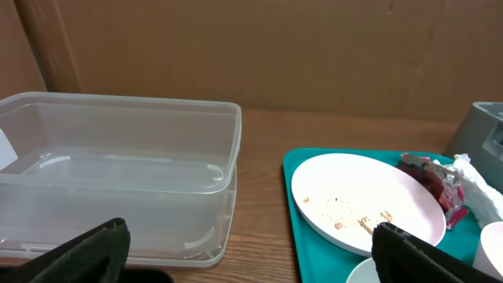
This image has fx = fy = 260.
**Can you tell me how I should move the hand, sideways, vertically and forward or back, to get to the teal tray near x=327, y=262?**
7.9 centimeters right, 16.0 centimeters down and 11.4 centimeters forward, relative to the hand.

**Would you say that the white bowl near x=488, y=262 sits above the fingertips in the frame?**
No.

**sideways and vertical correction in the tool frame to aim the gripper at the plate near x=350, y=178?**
In the gripper's frame, pointing the fingers straight at the plate near x=350, y=178 calls for a shift of 14.7 centimeters right and 14.4 centimeters down.

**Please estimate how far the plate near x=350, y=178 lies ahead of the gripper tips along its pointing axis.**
That'd be 25.0 centimeters.

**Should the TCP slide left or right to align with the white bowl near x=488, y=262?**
Should be right.

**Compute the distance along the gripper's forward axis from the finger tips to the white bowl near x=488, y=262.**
8.4 centimeters or so.

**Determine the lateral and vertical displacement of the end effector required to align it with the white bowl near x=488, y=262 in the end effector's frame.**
The sideways and vertical offset from the gripper's axis to the white bowl near x=488, y=262 is 20.9 centimeters right and 12.2 centimeters down.

